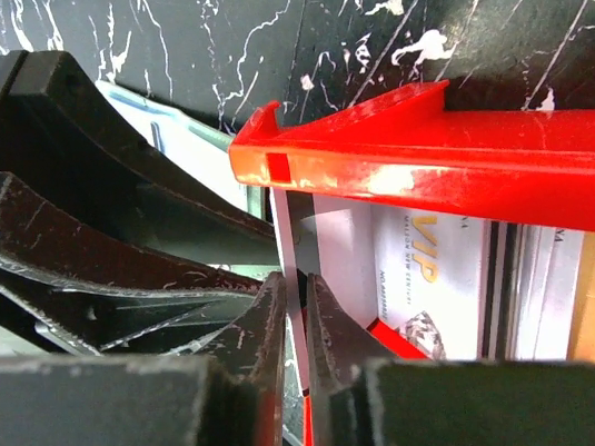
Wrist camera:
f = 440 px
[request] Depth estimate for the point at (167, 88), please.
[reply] 24.7 cm.
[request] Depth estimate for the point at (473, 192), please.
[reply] 7.5 cm.
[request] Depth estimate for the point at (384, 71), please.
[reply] 15.6 cm.
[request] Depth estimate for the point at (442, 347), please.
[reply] 16.7 cm.
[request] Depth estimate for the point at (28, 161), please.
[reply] 13.2 cm.
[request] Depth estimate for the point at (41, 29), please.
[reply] 32.0 cm.
